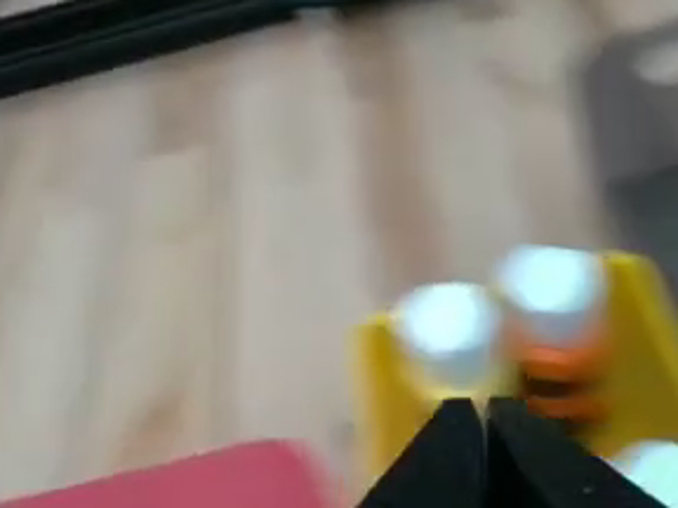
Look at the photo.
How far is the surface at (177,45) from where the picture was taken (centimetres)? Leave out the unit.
56
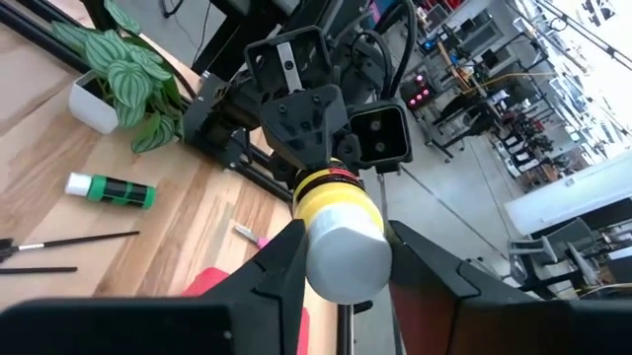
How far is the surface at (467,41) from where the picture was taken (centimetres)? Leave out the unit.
470
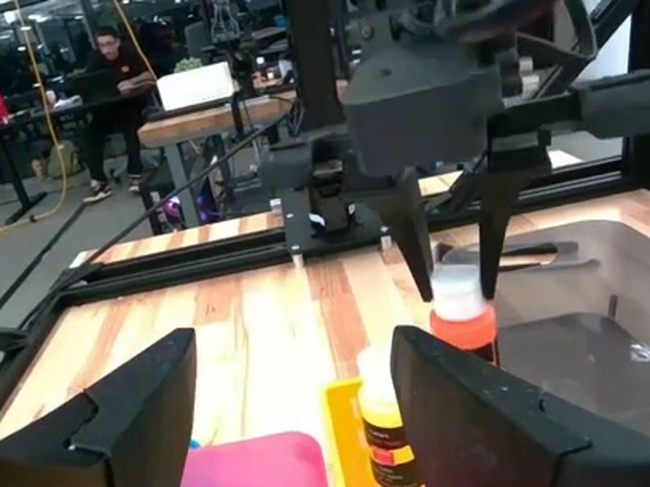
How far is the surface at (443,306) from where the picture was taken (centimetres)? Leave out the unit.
28
